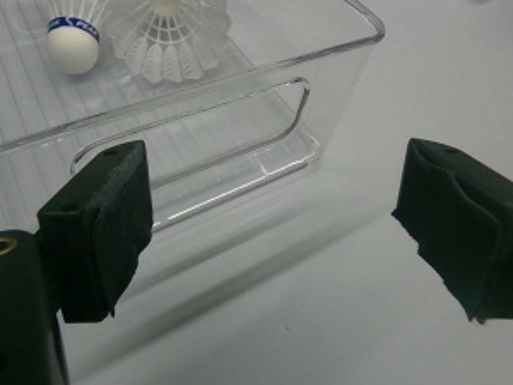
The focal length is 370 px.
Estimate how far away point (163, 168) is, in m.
0.18
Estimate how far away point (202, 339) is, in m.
0.14
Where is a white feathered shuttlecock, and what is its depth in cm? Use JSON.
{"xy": [168, 24], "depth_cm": 23.3}
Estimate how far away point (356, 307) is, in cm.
15.6
